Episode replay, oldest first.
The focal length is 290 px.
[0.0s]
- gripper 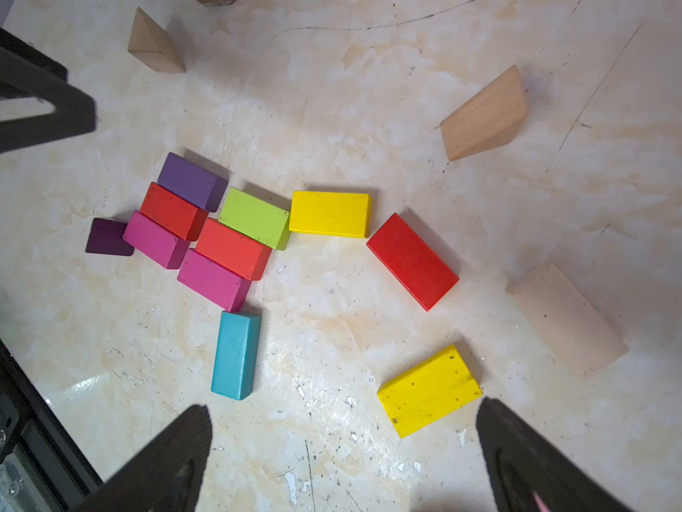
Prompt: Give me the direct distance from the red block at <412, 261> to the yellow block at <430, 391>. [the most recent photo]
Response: About 80 mm

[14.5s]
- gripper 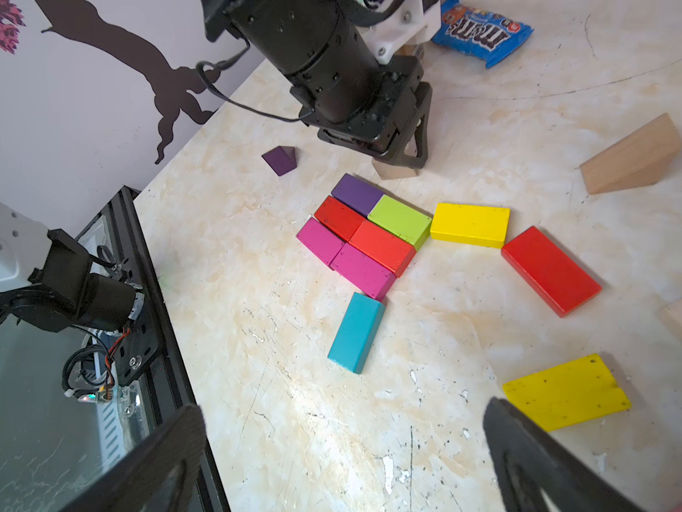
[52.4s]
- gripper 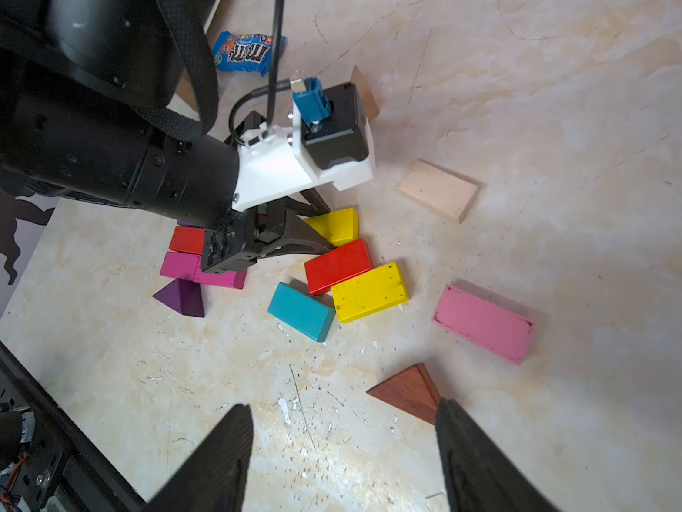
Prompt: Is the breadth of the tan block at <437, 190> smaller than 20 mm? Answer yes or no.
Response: No

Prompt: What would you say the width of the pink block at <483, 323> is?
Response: About 30 mm

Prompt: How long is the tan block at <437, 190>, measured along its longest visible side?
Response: About 62 mm

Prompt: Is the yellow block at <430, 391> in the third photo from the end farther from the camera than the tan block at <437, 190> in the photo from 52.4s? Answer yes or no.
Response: No

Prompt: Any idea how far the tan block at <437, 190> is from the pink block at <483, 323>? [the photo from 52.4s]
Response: About 107 mm

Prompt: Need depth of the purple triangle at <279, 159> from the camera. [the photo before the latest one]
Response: About 391 mm

